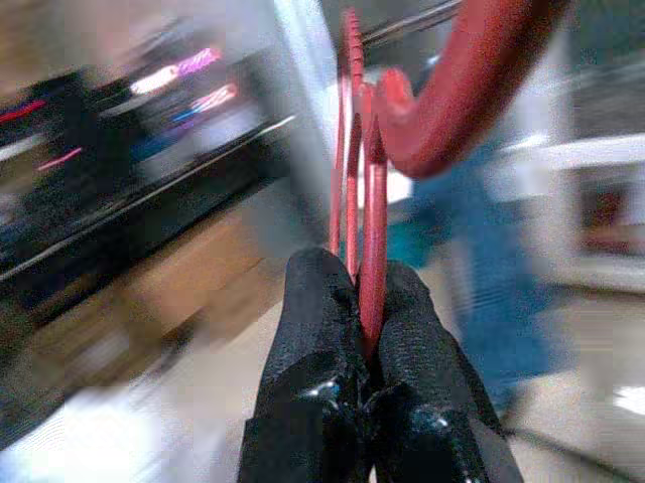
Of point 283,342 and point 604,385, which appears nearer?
point 283,342

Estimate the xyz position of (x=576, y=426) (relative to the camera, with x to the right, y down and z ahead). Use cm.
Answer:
(53.7, 40.4, 85.7)

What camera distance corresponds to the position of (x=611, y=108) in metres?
0.885

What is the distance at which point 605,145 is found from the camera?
89.8 centimetres

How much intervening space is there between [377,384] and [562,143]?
3.502 feet

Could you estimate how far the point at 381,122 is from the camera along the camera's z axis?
73 millimetres

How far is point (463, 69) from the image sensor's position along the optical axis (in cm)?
6.3

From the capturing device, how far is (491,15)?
0.062 metres

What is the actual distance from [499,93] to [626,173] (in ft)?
3.574

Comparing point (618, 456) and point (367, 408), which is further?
point (618, 456)

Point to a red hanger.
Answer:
[370,192]

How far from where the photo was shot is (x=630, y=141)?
868 mm

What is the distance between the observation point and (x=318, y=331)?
0.066 metres

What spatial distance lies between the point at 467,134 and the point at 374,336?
0.120ft

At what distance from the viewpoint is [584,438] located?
83.5 centimetres

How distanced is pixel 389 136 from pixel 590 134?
106.3 cm

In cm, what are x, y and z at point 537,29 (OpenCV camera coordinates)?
(3.2, -3.1, 6.1)
